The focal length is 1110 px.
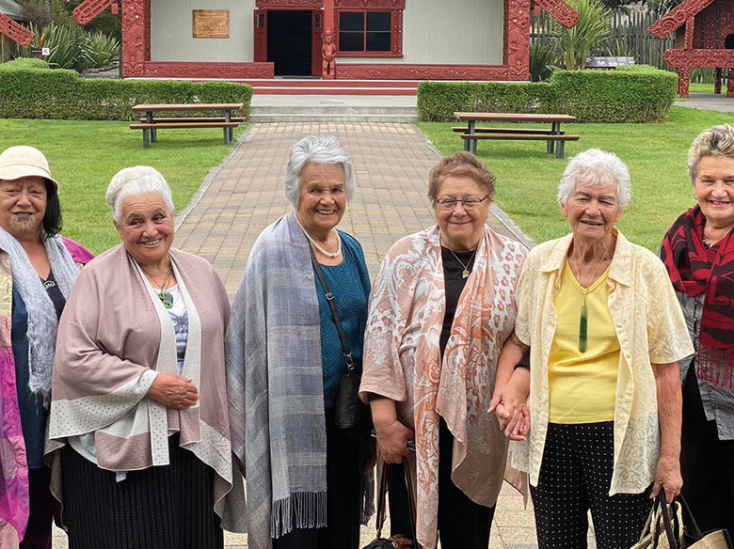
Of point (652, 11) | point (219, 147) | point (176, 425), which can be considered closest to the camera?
point (176, 425)

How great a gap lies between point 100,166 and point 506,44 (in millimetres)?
16524

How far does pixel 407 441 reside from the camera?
13.0 ft

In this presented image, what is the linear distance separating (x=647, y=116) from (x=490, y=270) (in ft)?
67.9

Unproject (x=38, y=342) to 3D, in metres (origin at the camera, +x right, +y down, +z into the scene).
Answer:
(-1.10, 0.23, 3.69)

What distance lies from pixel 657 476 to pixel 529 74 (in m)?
26.3

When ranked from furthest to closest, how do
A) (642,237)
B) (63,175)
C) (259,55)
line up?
(259,55)
(63,175)
(642,237)

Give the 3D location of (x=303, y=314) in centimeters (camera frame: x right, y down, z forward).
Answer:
(-22, 14, 384)

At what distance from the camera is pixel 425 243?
12.9 feet

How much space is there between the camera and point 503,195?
13.8 m

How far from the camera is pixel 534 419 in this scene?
371 centimetres

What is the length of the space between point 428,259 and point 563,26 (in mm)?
26782

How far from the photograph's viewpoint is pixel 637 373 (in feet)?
11.9

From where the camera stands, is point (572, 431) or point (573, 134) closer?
point (572, 431)

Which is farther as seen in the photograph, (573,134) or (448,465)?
(573,134)

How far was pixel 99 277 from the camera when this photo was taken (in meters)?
3.63

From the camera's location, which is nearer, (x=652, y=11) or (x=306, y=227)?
(x=306, y=227)

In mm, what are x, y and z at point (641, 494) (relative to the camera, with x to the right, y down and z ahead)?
(898, 722, 3723)

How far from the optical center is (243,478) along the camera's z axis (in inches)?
161

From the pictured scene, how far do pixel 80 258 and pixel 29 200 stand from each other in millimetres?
336

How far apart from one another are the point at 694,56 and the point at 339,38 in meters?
10.2

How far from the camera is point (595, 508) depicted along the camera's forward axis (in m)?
3.77

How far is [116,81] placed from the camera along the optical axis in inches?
910
